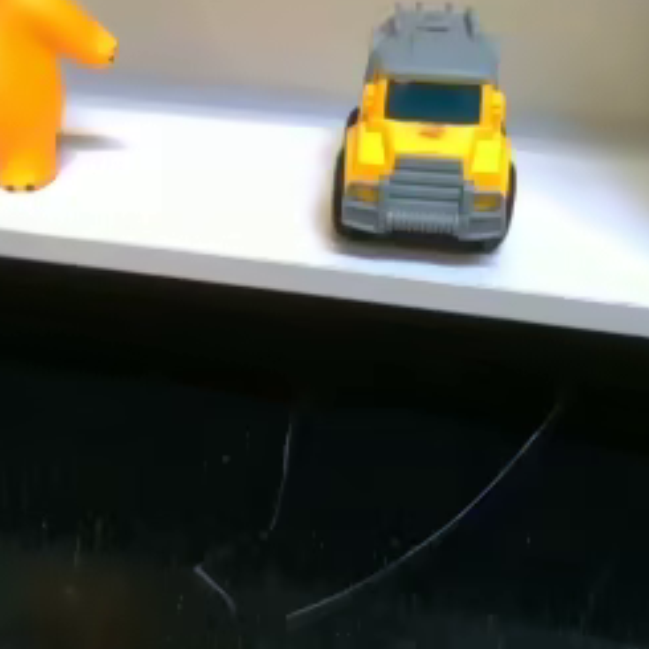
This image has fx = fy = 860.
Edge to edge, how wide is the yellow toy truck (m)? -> 0.053
